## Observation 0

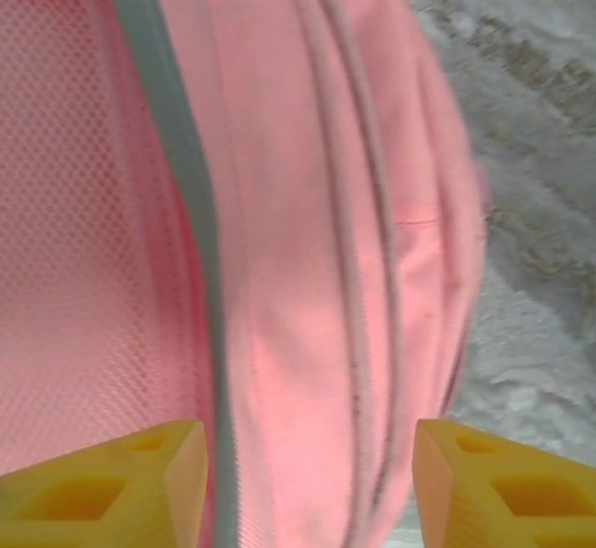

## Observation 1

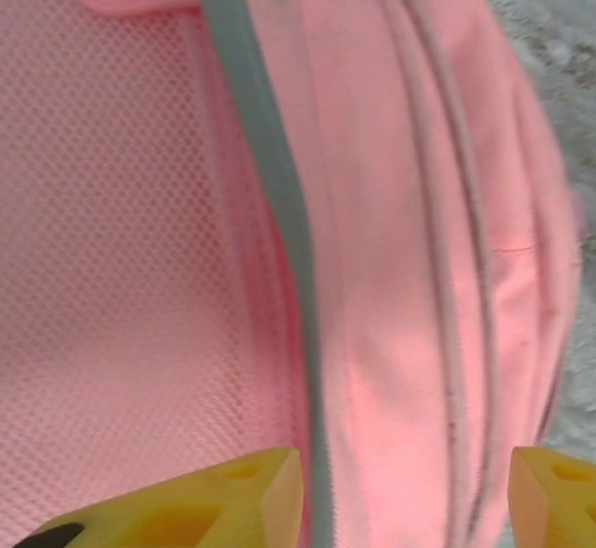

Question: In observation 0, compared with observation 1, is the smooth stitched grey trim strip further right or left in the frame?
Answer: left

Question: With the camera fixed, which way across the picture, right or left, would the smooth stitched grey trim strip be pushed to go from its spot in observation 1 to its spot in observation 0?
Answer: left

